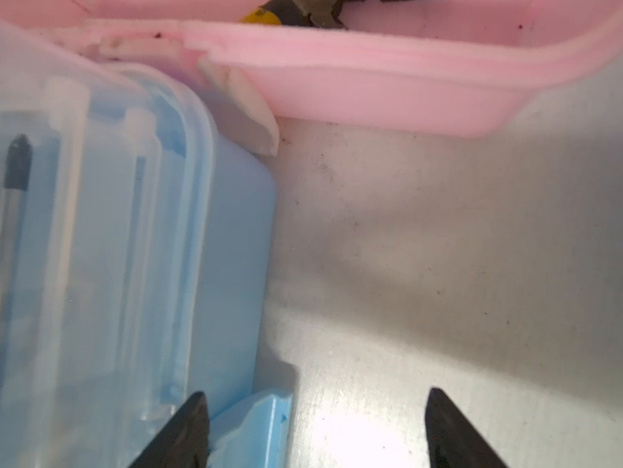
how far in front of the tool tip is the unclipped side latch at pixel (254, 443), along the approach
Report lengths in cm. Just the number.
2.4
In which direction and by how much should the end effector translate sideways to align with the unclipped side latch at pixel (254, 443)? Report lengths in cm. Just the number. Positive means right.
-2.2
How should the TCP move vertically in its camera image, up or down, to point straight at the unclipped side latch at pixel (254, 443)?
down
